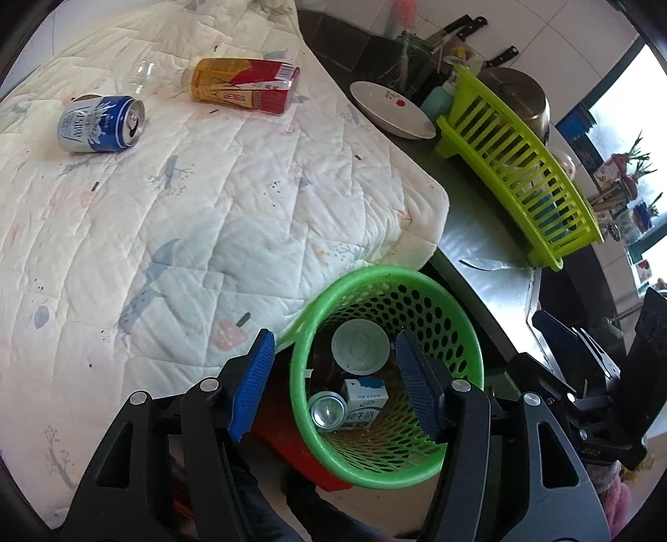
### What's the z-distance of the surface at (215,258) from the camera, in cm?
About 19.8 cm.

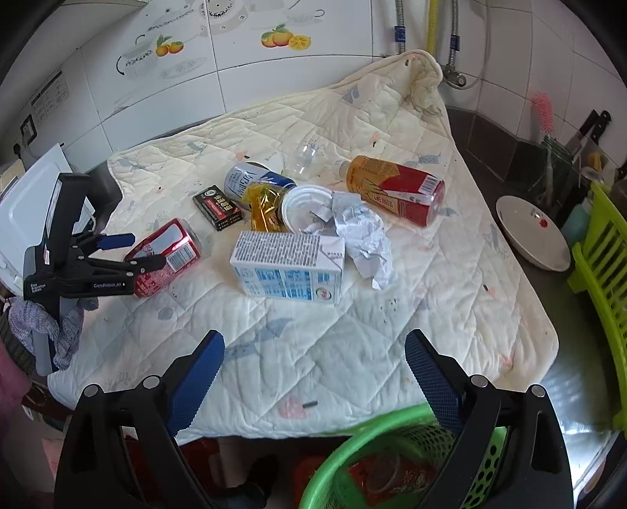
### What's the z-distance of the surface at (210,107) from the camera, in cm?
About 42.3 cm.

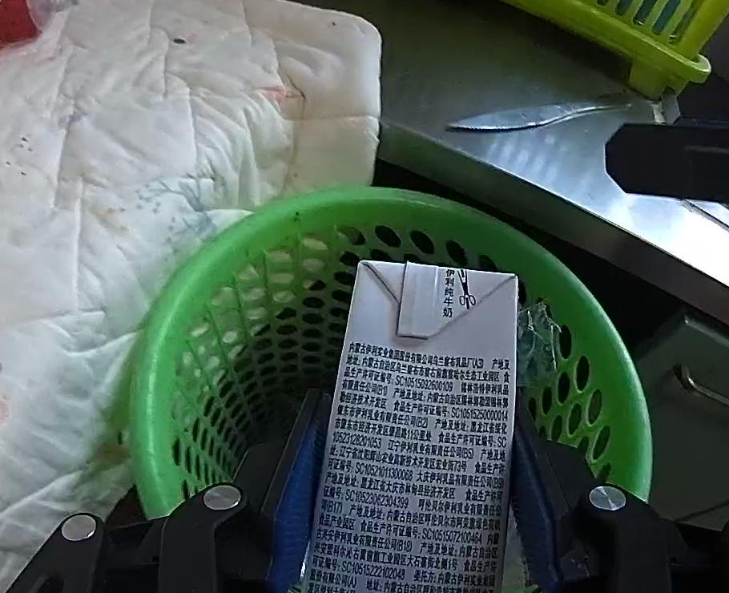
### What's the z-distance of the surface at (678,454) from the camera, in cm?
About 43.3 cm.

